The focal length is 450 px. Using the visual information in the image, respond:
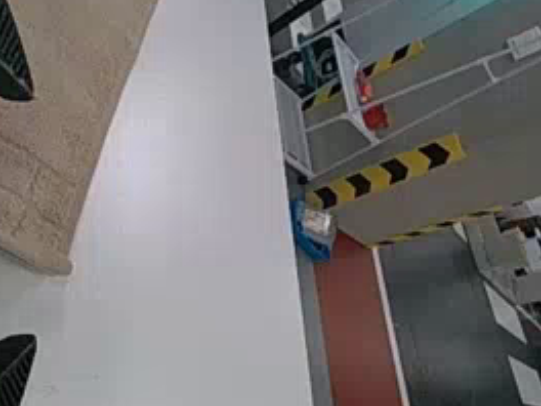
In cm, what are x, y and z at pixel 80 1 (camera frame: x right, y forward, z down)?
(-14.5, 32.6, -15.4)

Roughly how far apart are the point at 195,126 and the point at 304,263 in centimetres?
187.6

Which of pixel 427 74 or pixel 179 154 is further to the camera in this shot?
pixel 427 74

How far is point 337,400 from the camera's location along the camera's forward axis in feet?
6.679

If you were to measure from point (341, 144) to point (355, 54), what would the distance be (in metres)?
0.579

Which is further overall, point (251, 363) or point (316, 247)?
point (316, 247)

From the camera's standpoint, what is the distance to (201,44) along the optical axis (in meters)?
0.472

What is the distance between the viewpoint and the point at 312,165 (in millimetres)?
2533

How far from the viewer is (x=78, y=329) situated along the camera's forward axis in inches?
9.34

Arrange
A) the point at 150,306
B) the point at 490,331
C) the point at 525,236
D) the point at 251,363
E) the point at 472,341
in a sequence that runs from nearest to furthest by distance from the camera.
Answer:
the point at 150,306, the point at 251,363, the point at 472,341, the point at 490,331, the point at 525,236

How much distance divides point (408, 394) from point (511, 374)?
362.2cm

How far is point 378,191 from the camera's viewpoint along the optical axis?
237.3cm

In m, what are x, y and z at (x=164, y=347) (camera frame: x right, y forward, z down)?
(-0.070, 0.284, 0.095)

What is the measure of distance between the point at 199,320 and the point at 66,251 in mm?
119

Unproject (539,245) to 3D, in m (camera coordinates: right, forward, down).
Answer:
(4.970, 8.930, 0.794)

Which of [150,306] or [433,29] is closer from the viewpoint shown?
[150,306]

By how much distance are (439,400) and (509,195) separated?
5.148 feet

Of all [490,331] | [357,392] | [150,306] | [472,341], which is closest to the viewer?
[150,306]

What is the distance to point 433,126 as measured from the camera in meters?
2.201

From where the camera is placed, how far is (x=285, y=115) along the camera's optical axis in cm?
247.5

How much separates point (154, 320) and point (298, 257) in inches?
76.42

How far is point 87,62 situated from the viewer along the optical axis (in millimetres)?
313

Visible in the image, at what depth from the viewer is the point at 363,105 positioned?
2.044 metres
